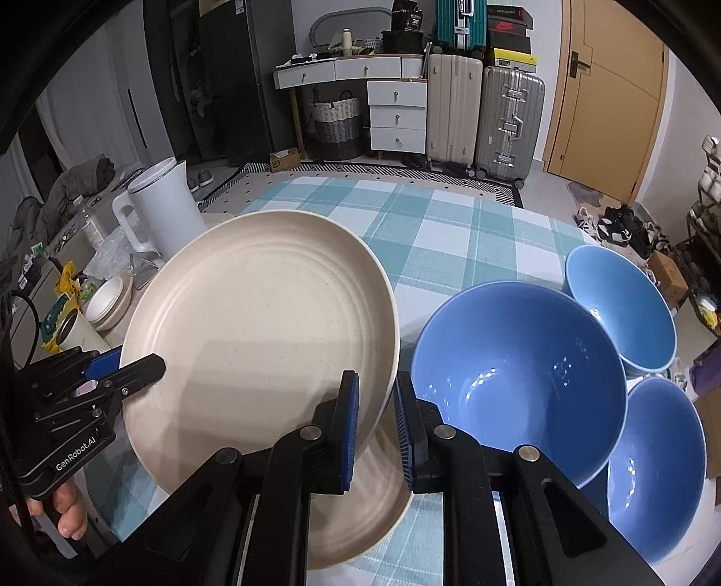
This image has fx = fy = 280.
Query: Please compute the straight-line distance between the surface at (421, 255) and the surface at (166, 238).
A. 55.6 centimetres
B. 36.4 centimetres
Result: A
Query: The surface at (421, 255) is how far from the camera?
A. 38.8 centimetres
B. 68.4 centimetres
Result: A
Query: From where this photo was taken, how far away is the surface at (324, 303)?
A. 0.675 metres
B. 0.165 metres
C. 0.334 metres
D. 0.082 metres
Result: B
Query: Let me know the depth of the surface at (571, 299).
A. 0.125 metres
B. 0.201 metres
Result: B
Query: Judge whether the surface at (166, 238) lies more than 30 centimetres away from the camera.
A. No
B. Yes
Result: B
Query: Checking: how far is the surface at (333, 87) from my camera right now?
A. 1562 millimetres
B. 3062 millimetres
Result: A
